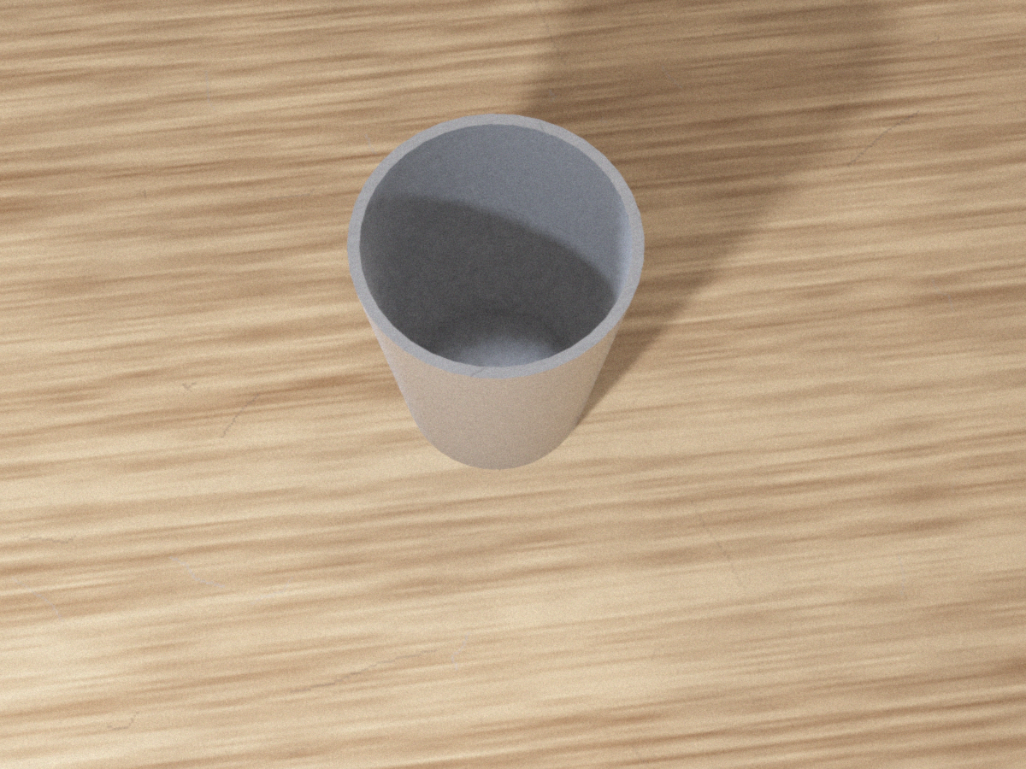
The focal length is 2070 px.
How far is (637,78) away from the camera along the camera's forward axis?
0.629 meters

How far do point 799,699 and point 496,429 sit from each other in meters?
0.110

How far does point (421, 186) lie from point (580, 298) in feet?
0.196

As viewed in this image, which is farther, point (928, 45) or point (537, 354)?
point (928, 45)

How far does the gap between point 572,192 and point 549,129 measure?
0.021 meters

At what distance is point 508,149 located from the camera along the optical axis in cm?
52.8

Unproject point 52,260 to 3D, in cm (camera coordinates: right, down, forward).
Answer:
(-13.4, -3.6, 60.3)

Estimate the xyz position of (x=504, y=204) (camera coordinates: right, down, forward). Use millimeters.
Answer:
(-2, -48, 549)

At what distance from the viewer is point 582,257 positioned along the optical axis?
0.550m

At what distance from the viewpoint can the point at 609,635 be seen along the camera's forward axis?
55.9 centimetres

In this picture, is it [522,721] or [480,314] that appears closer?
[522,721]

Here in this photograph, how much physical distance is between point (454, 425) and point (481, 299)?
0.195 feet

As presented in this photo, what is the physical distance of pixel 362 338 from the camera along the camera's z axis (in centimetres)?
59.4

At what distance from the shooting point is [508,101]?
0.625 meters

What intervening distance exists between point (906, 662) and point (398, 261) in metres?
0.174

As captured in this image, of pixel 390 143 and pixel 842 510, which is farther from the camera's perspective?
pixel 390 143

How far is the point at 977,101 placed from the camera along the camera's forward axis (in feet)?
2.054

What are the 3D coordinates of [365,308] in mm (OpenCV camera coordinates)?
(-36, -18, 499)

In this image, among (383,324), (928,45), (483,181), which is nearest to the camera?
(383,324)

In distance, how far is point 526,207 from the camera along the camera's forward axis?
548mm

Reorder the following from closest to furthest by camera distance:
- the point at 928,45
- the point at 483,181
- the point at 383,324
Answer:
the point at 383,324
the point at 483,181
the point at 928,45

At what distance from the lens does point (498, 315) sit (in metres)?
0.592

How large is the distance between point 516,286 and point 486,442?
0.054 meters
